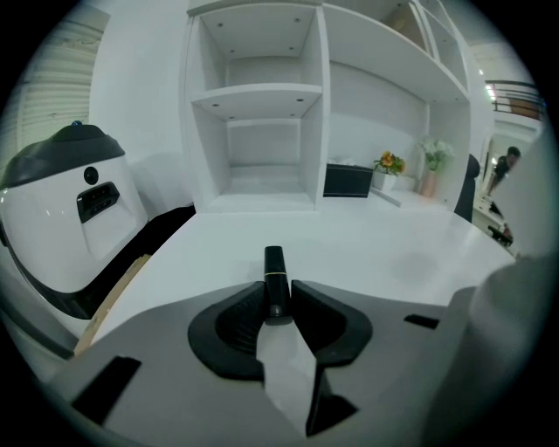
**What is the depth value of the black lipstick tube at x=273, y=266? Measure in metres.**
Approx. 0.114 metres.

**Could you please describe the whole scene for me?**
A gripper with black fingers is holding a small, dark cylindrical object over a white desk with white shelving behind it. Some flowers and a black box sit toward the back of the desk, and a large white and black machine stands to the left. A person is partly visible in the background on the right.

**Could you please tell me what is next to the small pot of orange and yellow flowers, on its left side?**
A black box is just to the left of the flower pot.

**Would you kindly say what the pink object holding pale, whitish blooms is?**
A pink vase

